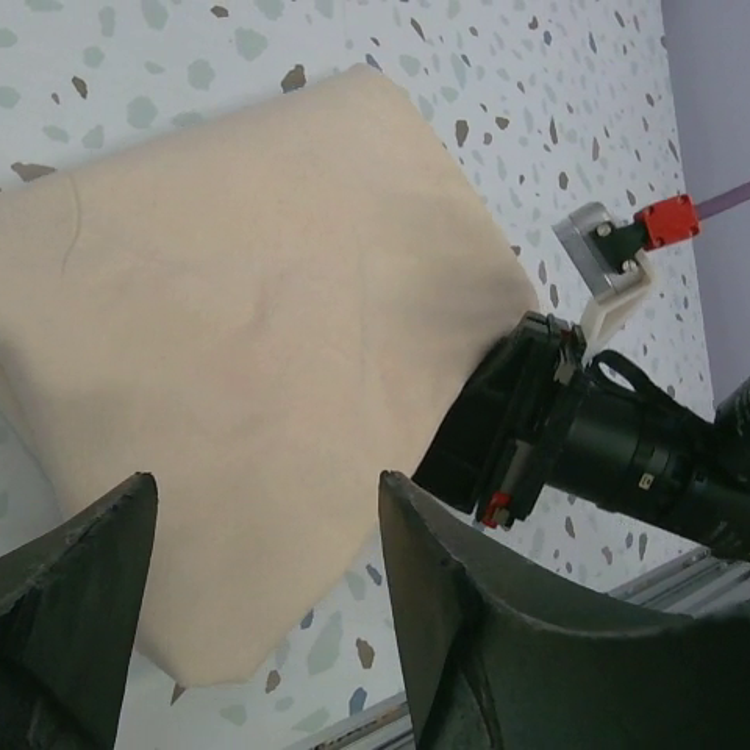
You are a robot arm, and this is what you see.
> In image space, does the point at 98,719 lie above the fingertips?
No.
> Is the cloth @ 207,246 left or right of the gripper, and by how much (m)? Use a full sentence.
For the fingers to line up with the cloth @ 207,246, the hand should shift 0.033 meters left.
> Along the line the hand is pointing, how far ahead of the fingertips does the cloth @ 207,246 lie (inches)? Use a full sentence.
For the fingertips to be even with the cloth @ 207,246, the arm must advance 5.6 inches.
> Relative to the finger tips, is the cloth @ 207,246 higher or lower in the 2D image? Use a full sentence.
The cloth @ 207,246 is higher in the 2D image.
